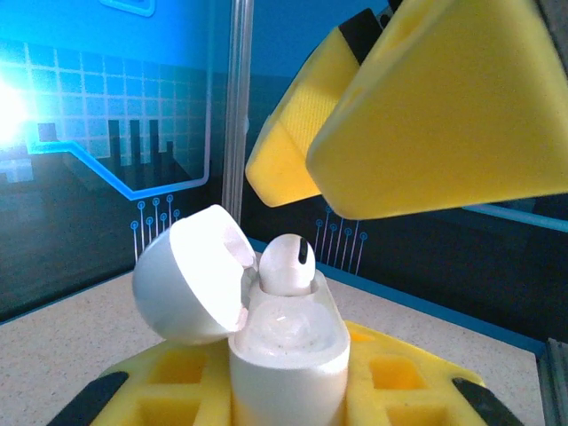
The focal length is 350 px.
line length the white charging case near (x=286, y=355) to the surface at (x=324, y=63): 3.7 inches
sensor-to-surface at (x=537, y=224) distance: 22.9 inches
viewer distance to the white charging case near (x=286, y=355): 2.1 inches
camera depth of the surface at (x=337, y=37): 4.6 inches
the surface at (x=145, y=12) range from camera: 24.2 inches
